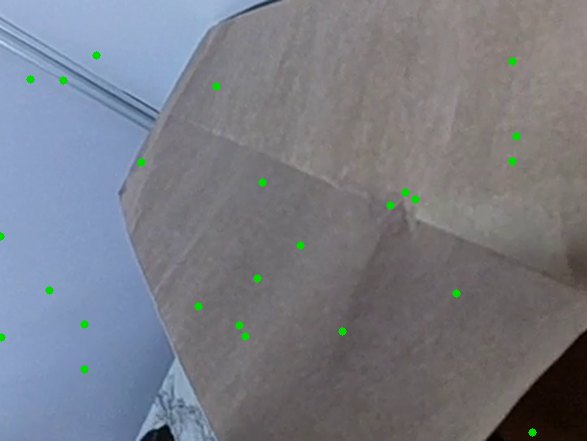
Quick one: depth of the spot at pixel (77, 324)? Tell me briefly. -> 84.6 cm or so.
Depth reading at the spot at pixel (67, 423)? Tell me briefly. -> Estimated at 85.1 cm.
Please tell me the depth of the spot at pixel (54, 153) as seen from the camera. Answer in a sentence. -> Its depth is about 80.7 cm.
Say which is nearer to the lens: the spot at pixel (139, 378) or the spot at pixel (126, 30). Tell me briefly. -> the spot at pixel (126, 30)
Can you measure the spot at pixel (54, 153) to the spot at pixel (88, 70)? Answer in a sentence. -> It comes to 13.8 cm.
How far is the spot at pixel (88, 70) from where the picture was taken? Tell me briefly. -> Estimated at 78.2 cm.
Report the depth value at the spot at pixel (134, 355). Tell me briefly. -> About 88.8 cm.
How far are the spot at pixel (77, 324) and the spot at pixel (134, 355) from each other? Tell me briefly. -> Looks like 10.7 cm.
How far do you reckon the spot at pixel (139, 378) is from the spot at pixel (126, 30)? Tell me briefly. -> Estimated: 59.8 cm.
